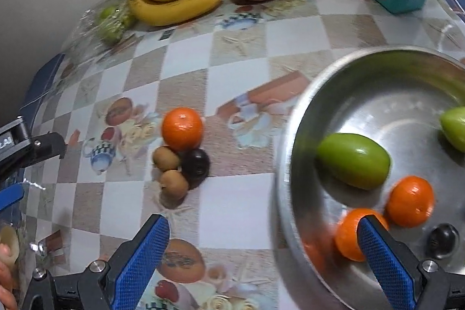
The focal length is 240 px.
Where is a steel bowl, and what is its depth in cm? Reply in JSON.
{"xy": [391, 95], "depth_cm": 19.0}
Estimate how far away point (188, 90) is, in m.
0.243
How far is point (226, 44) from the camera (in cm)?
25.5
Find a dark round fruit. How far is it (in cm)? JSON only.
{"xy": [442, 241], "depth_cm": 12.3}
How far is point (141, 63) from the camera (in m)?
0.284
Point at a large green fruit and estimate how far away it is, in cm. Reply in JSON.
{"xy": [353, 158], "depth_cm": 15.2}
